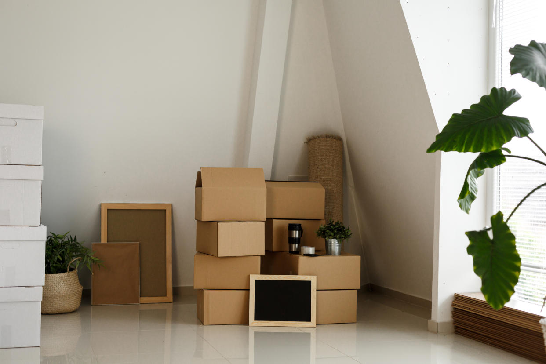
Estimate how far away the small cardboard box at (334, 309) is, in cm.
344.9
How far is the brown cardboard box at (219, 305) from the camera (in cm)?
336.3
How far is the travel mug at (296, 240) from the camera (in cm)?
361.1
